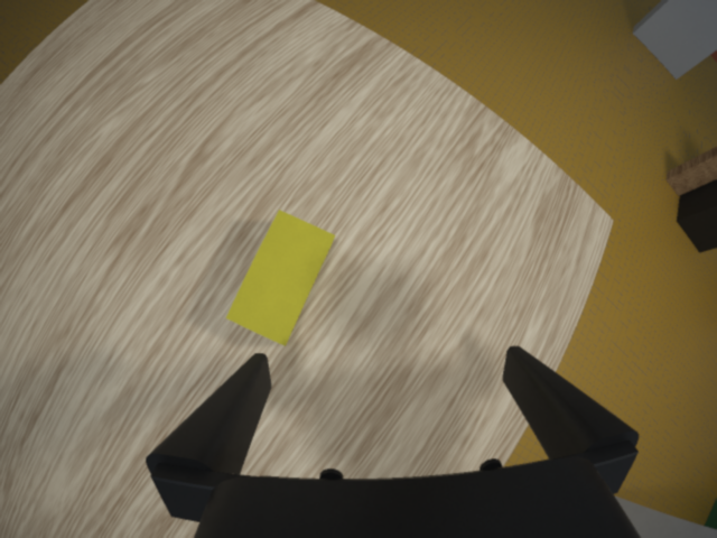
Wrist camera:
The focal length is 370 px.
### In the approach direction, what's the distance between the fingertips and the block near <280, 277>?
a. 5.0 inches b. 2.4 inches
b

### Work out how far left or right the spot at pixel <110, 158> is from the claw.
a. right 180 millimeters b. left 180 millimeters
b

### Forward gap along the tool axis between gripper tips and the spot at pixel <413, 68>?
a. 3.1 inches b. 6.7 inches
b

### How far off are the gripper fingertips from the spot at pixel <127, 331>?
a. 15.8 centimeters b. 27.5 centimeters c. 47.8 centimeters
a

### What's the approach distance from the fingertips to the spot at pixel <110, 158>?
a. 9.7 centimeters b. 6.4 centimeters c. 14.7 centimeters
a

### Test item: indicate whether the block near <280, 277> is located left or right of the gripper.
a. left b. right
a

